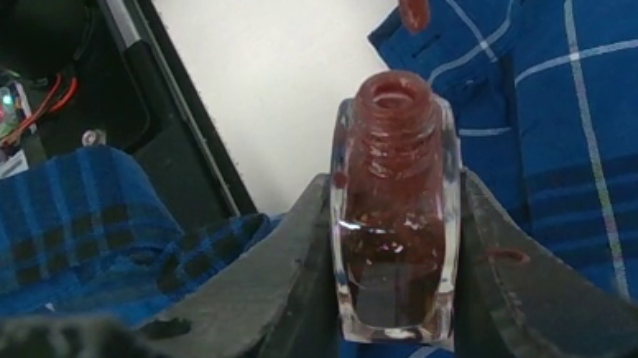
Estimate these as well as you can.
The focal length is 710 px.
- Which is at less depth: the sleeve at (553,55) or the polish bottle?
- the polish bottle
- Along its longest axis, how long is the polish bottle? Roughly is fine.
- 0.04 meters
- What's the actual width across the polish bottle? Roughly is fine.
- 0.02 meters
